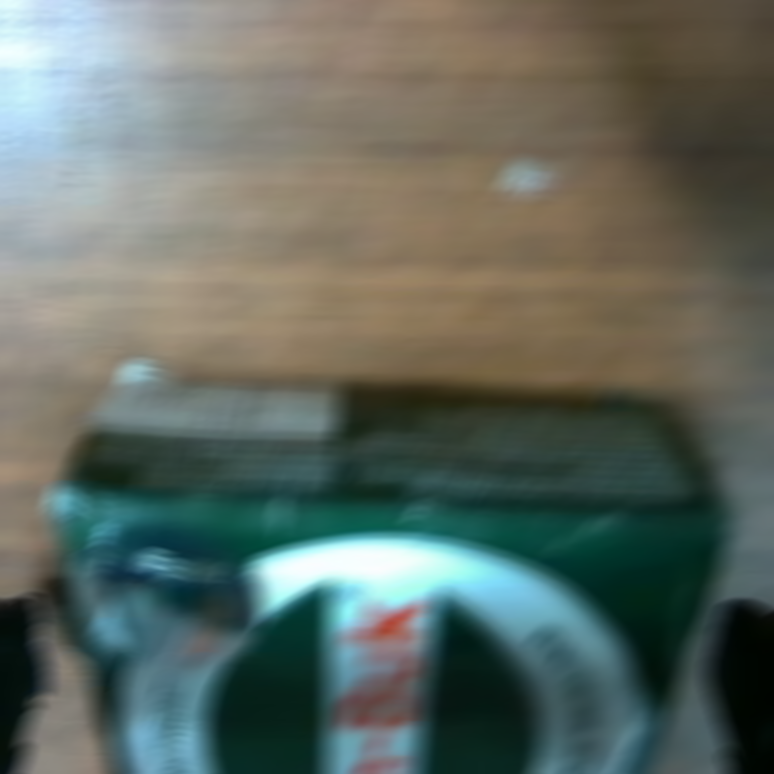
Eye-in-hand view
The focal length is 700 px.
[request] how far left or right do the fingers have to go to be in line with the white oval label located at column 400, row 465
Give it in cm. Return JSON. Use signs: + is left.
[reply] {"left_cm": -0.3}
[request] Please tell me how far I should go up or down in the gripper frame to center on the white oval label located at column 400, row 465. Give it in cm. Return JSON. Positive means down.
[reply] {"down_cm": -3.6}
